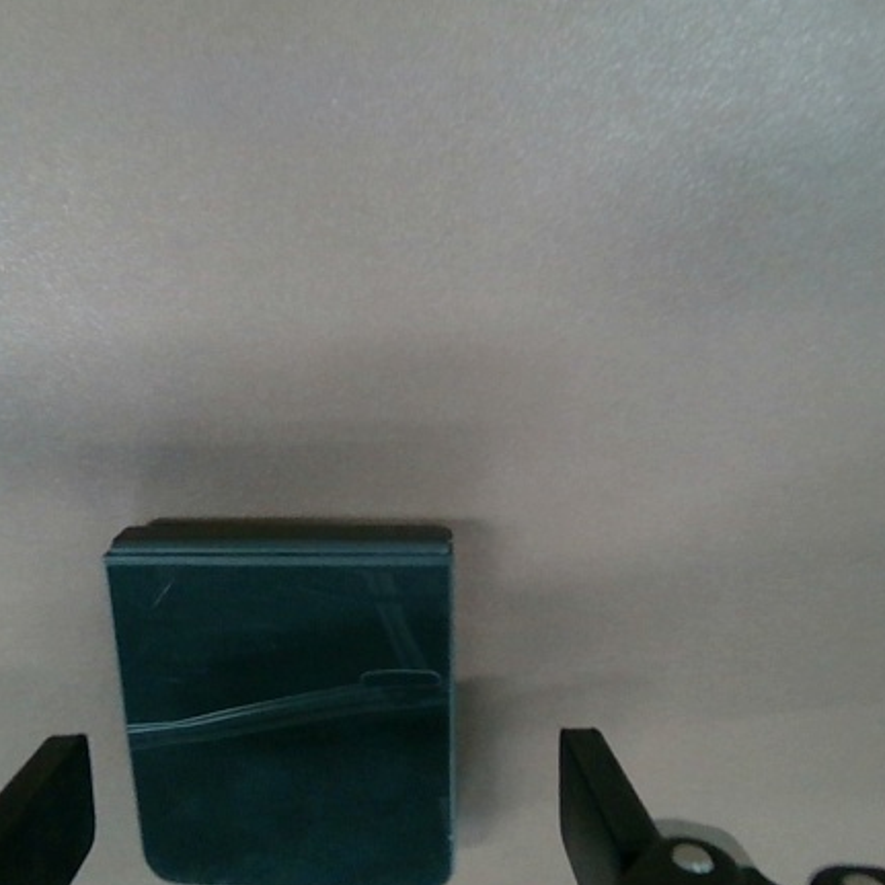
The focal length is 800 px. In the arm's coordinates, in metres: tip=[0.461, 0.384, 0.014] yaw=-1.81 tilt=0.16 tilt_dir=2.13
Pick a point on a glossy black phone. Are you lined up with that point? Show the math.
Glossy black phone: at (282, 701)
Where the gripper would land: (326, 746)
Offset right in the picture ~ -0.007 m
Offset up in the picture ~ 0.014 m
Picture right, in the arm's axes = (cos(yaw), sin(yaw)) = (cos(-1.81), sin(-1.81)) = (-0.237, -0.972)
Picture up, in the arm's axes = (-sin(yaw), cos(yaw)) = (0.972, -0.237)
Move = offset right * picture right + offset up * picture up = -0.007 * (-0.237, -0.972) + 0.014 * (0.972, -0.237) = (0.015, 0.003) m
New position = tip + move = (0.461, 0.384) + (0.015, 0.003) = (0.476, 0.387) m
Length of the move = sqrt(0.015**2 + 0.003**2) = 0.015 m
Lined up (within 0.02 m)? 0.015 < 0.02, so yes
